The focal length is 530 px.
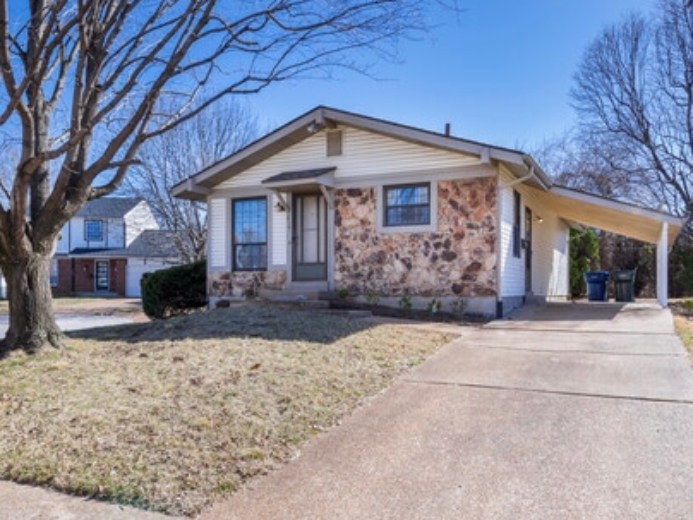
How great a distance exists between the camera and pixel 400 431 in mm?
4246

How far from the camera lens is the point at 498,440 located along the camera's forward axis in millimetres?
3915

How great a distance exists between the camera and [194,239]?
2098cm

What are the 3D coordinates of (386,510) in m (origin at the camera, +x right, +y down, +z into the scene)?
(0.25, 1.46, 3.12)

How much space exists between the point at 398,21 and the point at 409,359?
155 inches

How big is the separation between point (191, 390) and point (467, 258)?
646 cm

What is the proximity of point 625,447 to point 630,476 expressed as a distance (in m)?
0.46

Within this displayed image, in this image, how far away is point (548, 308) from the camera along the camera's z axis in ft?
37.9

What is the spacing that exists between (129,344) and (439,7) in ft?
19.9

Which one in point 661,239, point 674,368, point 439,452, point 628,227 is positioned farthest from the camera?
point 628,227

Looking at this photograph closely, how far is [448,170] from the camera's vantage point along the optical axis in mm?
10434

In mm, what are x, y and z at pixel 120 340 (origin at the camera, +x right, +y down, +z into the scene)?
(-3321, 1203, 8651)

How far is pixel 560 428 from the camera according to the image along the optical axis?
4026 millimetres

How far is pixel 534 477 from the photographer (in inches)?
130

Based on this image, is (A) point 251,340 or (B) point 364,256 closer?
(A) point 251,340

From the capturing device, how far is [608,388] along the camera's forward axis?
4900 millimetres

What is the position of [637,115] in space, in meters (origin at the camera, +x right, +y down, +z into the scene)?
(10.05, -4.99, 16.68)

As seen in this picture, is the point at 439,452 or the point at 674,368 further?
the point at 674,368

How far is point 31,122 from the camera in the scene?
6605 millimetres

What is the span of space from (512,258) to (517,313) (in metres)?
1.26

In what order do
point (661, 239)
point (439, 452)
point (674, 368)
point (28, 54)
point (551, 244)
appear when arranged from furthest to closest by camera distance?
point (551, 244)
point (661, 239)
point (28, 54)
point (674, 368)
point (439, 452)

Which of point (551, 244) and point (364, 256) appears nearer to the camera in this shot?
point (364, 256)

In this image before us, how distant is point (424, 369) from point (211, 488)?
3027mm
